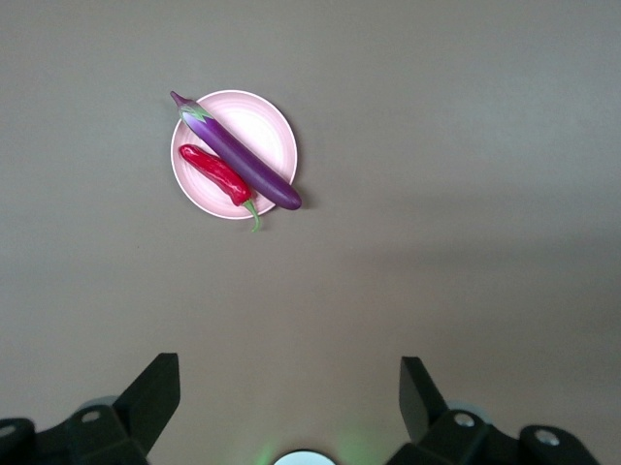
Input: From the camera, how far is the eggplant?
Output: 55.6 centimeters
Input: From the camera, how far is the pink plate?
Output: 59.4 centimeters
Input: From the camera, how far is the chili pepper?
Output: 57.9 centimeters
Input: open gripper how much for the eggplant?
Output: 3.8 centimeters
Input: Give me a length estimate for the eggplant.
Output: 23.7 centimeters
